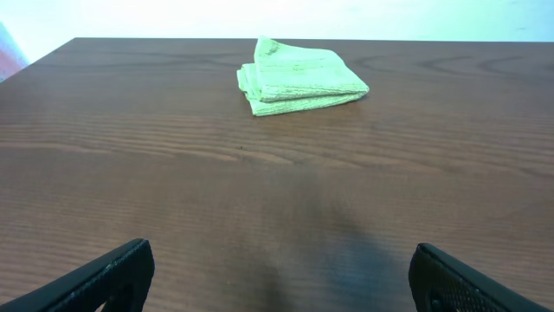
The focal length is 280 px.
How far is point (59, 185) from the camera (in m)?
0.301
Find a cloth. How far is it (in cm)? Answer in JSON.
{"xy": [297, 78], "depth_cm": 37.8}
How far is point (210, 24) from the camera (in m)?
0.588
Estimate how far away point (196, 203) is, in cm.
27.7
